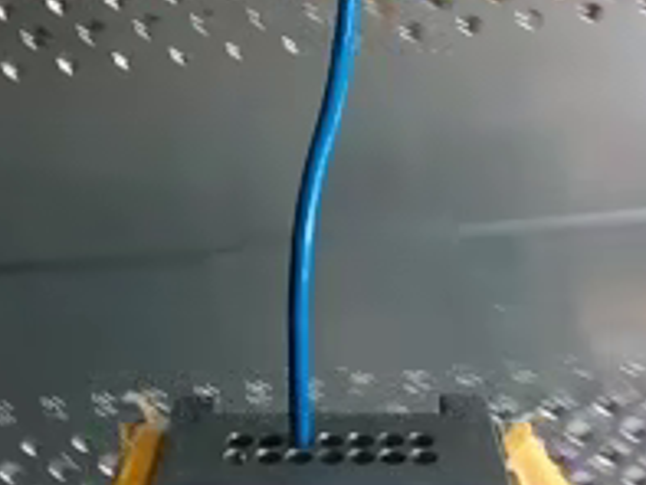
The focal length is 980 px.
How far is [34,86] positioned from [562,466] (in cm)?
23.9

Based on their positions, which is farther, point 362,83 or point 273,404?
point 273,404

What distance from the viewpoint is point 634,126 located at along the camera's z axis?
0.35m

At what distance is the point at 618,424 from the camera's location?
0.37 metres

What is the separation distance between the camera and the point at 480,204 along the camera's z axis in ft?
1.17

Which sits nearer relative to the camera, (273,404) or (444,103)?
(444,103)

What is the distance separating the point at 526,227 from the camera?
0.36m

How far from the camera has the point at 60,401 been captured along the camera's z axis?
1.230 ft

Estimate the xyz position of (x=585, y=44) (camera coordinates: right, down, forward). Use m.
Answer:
(0.089, -0.067, 0.344)

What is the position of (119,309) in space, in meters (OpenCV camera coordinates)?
(-0.076, 0.025, 0.368)

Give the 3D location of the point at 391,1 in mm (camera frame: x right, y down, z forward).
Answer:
(23, -82, 345)

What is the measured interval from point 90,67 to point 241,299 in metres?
0.10

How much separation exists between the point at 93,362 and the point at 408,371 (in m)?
0.12

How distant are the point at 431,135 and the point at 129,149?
0.11 m

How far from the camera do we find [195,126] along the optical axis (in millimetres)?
355

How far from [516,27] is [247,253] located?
4.82 inches

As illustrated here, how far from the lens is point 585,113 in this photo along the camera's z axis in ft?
1.14

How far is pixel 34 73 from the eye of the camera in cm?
35.3

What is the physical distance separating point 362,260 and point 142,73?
102mm

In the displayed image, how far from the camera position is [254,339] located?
36.7 cm

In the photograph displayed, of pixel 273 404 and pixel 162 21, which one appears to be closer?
pixel 162 21
